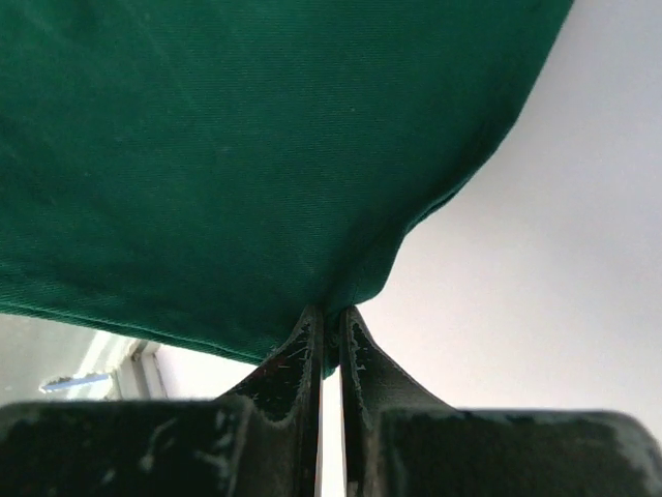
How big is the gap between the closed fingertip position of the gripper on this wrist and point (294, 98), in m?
0.078

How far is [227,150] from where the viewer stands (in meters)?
0.165

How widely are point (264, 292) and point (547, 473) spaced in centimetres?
14.5

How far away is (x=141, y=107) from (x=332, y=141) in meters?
0.069

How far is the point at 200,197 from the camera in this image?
166mm

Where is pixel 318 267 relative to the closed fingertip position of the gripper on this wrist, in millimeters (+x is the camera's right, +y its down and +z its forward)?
(-6, -14, 14)

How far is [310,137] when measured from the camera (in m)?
0.164

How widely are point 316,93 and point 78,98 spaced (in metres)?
0.083

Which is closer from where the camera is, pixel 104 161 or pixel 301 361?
pixel 301 361

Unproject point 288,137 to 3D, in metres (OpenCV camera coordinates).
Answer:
(-0.016, -0.041, 0.164)

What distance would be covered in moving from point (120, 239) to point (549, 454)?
0.167 m

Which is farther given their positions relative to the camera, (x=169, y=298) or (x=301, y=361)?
(x=169, y=298)

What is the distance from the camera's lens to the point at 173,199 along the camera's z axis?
0.546 feet

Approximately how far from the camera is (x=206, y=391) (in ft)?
1.230

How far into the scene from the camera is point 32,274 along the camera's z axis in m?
0.168

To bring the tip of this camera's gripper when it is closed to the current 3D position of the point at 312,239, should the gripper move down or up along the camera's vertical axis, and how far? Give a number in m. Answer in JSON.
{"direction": "up", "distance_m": 0.025}

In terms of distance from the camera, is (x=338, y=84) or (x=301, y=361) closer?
(x=301, y=361)

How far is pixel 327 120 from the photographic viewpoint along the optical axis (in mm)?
164

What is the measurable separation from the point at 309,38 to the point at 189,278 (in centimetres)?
9.8

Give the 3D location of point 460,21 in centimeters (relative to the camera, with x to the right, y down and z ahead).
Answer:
(5.0, -8.7, 16.9)

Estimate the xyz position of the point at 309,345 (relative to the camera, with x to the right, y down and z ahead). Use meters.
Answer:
(-0.005, 0.022, 0.104)

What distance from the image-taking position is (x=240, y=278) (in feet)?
0.554

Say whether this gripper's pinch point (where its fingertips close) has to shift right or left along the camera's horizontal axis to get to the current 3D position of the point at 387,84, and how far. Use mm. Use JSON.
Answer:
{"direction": "right", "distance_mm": 20}

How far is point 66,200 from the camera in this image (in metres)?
0.164

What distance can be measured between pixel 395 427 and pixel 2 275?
0.182 metres
